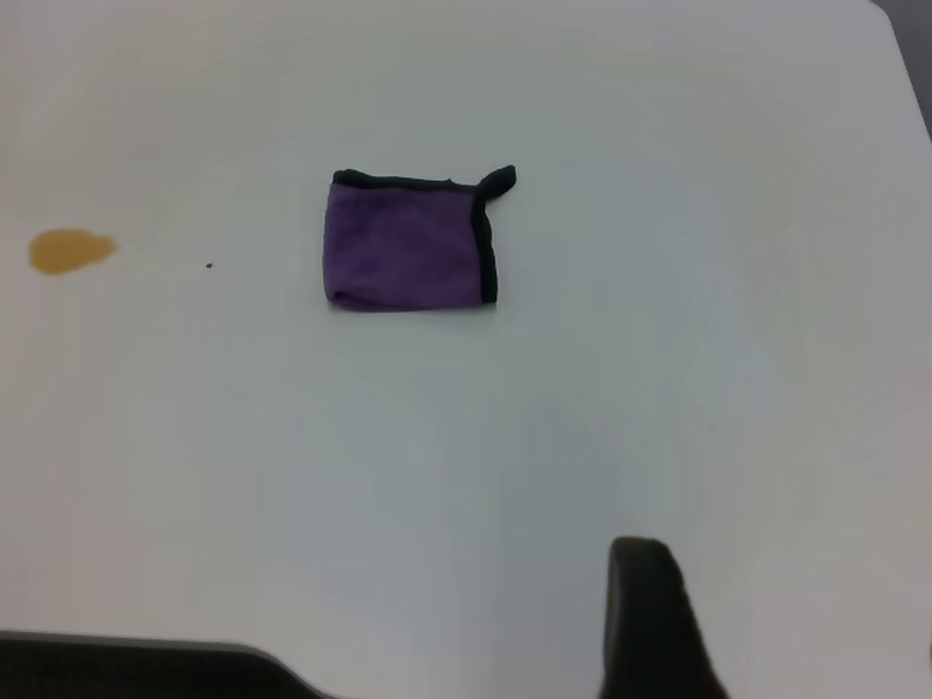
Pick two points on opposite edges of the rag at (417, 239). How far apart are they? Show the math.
True span: about 11.1 cm
Edge pixels: (323, 241), (491, 238)
Span in the image = sqrt((491 - 323)^2 + (241 - 238)^2) = 168 px
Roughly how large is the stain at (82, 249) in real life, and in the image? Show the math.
True span: about 5.8 cm
Edge pixels: (28, 253), (118, 247)
Span in the image = sqrt((118 - 28)^2 + (253 - 247)^2) = 90 px
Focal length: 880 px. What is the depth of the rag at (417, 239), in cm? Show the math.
Distance = focal length * true span / span in the image = 880 * 11.1 / 168 = 58.1 cm
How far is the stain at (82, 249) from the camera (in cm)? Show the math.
Distance = focal length * true span / span in the image = 880 * 5.8 / 90 = 56.7 cm
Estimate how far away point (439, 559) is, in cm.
48.6
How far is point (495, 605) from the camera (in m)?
0.474
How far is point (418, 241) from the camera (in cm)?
59.1
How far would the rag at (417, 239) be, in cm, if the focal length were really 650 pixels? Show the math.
Distance = focal length * true span / span in the image = 650 * 11.1 / 168 = 42.9 cm
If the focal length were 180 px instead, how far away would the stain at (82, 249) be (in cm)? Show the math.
Distance = focal length * true span / span in the image = 180 * 5.8 / 90 = 11.6 cm
